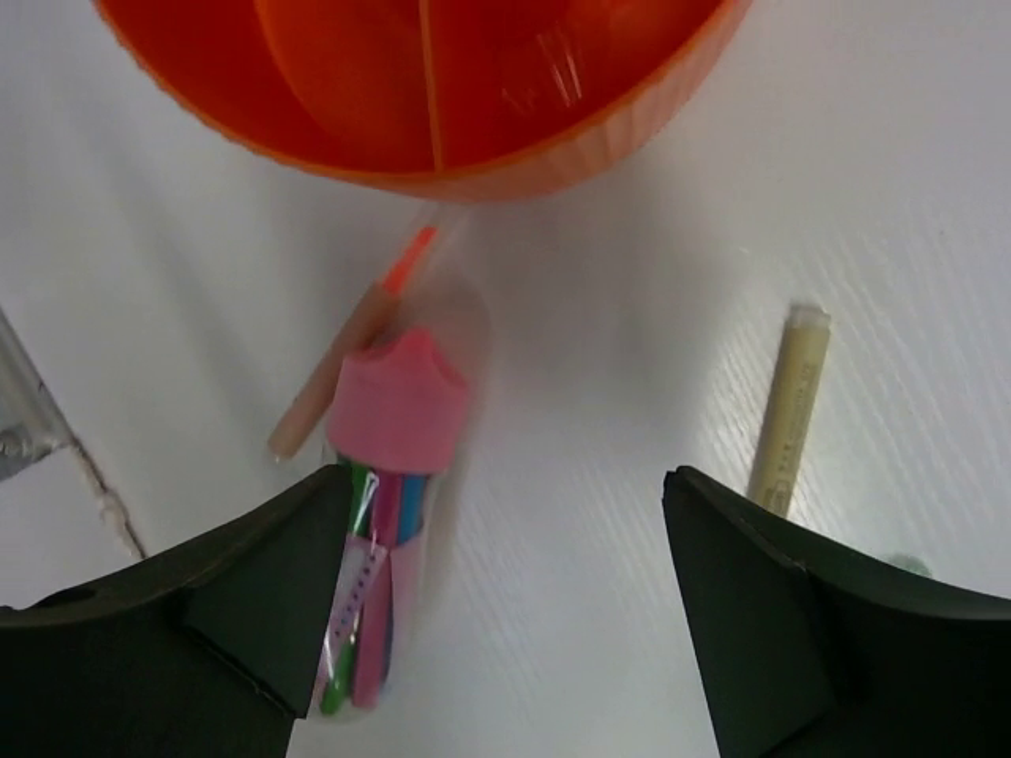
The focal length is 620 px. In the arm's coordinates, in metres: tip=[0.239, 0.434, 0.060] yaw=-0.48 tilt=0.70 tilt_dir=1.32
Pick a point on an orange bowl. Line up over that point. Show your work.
Orange bowl: at (444, 98)
Spot straight below the gripper: (545, 413)
Offset right in the image ~ -0.010 m
Offset up in the image ~ 0.084 m
Image right, in the arm's axes = (cos(yaw), sin(yaw)) = (cos(-0.48), sin(-0.48)) = (0.887, -0.462)
Image up, in the arm's axes = (-sin(yaw), cos(yaw)) = (0.462, 0.887)
Move = offset right * image right + offset up * image up = -0.010 * (0.887, -0.462) + 0.084 * (0.462, 0.887) = (0.030, 0.079) m
Goal = tip + move = (0.239, 0.434) + (0.030, 0.079) = (0.269, 0.513) m
Distance to move = sqrt(0.030**2 + 0.079**2) = 0.085 m
Lined up before the move (within 0.02 m)? 0.085 >= 0.02, so no
